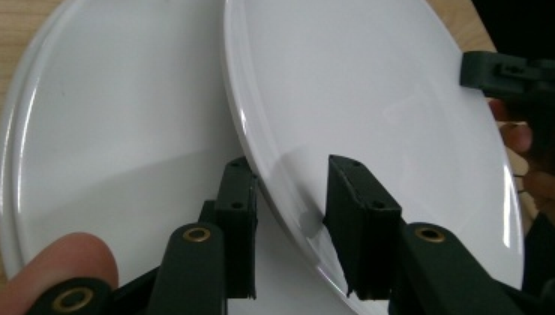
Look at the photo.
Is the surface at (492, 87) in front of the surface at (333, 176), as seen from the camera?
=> No.
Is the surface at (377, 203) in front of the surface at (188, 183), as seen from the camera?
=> Yes.
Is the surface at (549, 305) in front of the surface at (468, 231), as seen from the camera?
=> Yes.
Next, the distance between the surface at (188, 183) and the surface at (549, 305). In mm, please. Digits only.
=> 89
